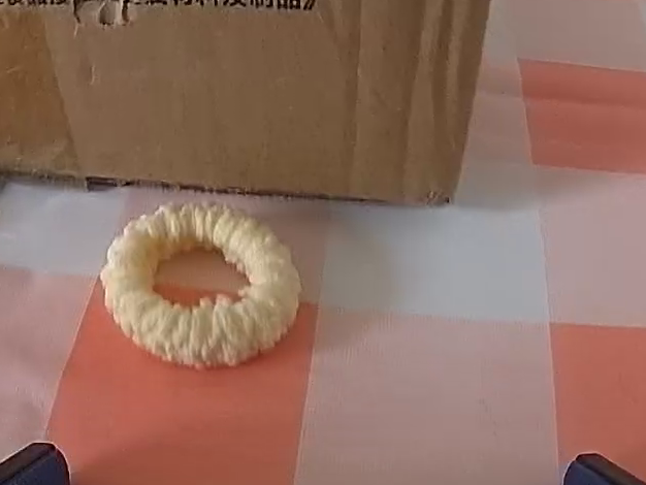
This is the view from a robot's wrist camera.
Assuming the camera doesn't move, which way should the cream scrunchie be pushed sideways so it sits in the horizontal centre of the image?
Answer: Right.
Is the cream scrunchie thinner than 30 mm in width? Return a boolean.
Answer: False
